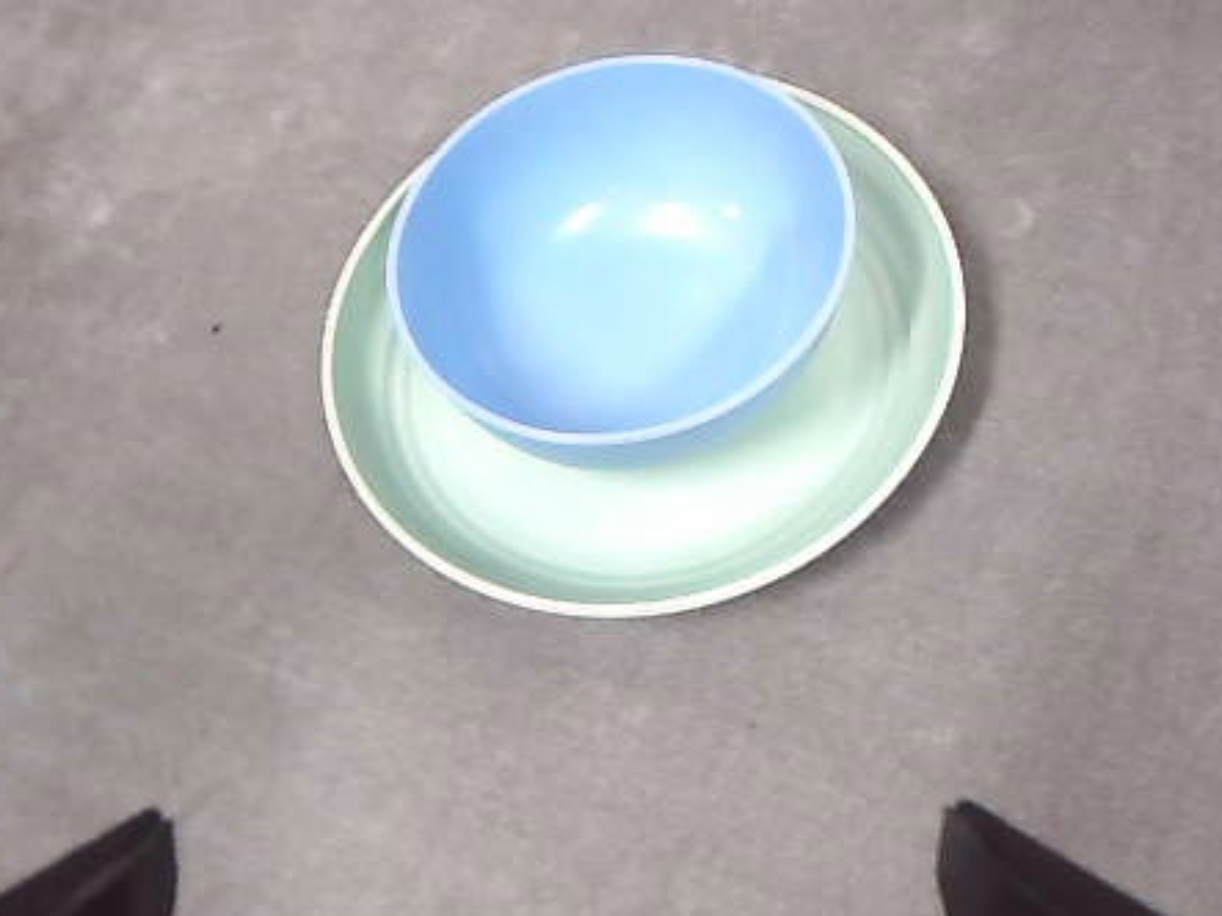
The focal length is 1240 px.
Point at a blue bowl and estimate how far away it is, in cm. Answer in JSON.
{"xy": [624, 246], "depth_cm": 42.9}
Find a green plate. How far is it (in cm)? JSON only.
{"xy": [690, 531], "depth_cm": 37.8}
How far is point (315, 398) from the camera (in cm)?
42.9
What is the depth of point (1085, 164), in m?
0.408
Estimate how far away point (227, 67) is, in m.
0.503
